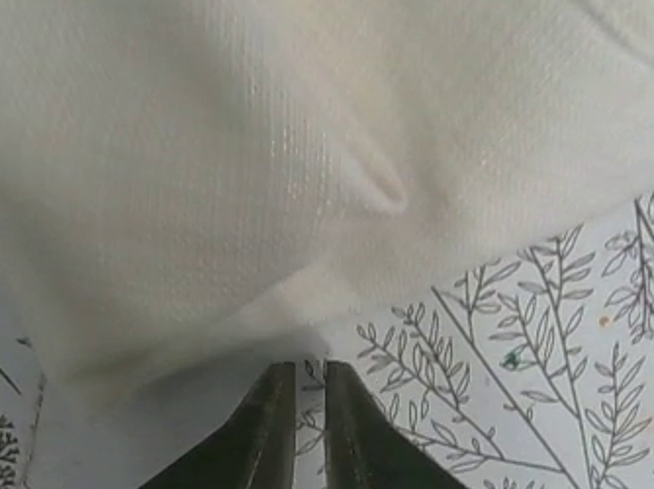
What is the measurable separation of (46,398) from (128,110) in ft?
0.209

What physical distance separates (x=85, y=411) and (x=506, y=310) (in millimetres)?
87

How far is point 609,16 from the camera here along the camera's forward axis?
0.109m

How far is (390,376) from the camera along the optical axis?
158 mm

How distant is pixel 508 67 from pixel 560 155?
18mm

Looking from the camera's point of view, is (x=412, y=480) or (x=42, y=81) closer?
(x=412, y=480)

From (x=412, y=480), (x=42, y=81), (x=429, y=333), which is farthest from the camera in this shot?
(x=429, y=333)

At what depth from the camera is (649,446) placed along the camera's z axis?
17.7 cm

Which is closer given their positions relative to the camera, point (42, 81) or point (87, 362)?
point (42, 81)

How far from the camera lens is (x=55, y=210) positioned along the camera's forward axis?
0.116 metres

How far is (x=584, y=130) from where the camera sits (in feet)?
0.400

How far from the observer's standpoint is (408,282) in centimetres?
14.4

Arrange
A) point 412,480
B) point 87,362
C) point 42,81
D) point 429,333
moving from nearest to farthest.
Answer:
point 412,480 → point 42,81 → point 87,362 → point 429,333

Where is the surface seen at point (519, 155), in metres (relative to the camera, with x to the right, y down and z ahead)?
(0.031, -0.014, 0.124)

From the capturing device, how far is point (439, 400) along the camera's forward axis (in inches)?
6.38

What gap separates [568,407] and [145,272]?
0.101 m

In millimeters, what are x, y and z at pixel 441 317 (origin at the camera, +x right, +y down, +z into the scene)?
(23, 15, 157)

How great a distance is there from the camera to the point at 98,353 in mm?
132

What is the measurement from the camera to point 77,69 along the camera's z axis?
110 mm

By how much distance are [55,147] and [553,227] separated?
8.6cm

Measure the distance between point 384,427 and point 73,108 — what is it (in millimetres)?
64

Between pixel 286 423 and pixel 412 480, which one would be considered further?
pixel 286 423

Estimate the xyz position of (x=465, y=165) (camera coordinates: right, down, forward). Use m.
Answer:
(0.022, -0.013, 0.125)
